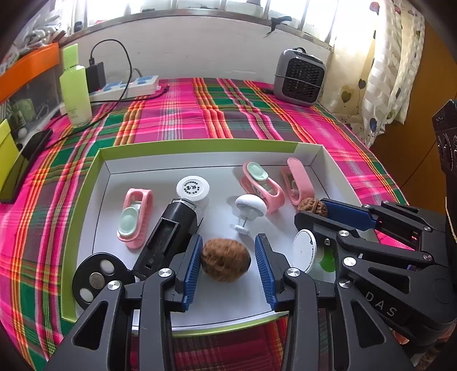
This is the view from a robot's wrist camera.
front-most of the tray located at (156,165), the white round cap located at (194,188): white round cap
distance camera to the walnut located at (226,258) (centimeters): 10
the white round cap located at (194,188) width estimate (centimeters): 3
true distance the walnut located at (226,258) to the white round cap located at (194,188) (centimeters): 6
